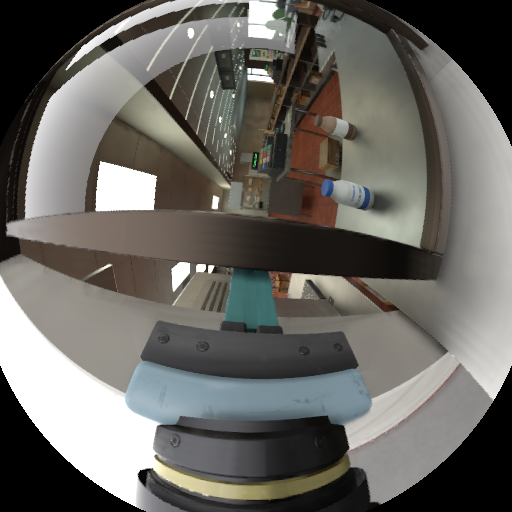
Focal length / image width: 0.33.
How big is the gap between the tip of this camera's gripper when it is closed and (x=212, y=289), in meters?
0.393

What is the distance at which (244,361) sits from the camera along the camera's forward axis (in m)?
0.048

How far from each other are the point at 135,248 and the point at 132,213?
1.01 inches

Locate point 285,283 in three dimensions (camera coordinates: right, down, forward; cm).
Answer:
(64.1, 59.7, 357.4)

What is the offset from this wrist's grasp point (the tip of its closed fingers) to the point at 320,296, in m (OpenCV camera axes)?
(0.237, 0.147, 0.393)

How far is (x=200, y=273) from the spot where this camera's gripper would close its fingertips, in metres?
0.526

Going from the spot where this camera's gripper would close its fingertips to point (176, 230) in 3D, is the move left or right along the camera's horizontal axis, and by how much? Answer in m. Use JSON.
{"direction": "left", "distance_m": 0.046}

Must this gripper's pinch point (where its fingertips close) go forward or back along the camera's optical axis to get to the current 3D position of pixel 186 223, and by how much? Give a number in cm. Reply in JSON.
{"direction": "back", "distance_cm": 7.0}

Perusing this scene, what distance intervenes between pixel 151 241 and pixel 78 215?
3.78 inches

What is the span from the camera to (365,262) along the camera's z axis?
0.111 metres

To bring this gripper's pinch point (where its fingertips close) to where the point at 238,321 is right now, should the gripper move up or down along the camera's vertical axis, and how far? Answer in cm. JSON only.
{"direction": "down", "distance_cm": 3.3}

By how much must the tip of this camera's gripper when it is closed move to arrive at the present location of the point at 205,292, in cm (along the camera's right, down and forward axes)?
(-15.3, 11.6, 33.4)

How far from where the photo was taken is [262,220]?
0.100 m

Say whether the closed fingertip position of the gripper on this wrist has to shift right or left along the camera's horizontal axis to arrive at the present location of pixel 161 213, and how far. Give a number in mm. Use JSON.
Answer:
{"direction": "left", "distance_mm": 57}

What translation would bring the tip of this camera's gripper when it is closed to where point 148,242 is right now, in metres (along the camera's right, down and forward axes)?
(-0.069, -0.008, -0.068)

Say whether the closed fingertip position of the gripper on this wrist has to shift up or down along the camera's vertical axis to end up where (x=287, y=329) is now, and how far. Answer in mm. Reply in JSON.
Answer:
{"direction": "down", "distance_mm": 78}

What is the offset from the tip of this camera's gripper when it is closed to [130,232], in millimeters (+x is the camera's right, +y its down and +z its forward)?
(-85, -16, -71)

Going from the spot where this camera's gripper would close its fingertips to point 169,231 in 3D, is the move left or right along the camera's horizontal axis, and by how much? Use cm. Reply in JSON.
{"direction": "left", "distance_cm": 5.1}

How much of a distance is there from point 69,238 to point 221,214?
16.8cm

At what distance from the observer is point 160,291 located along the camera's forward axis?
280.0 cm
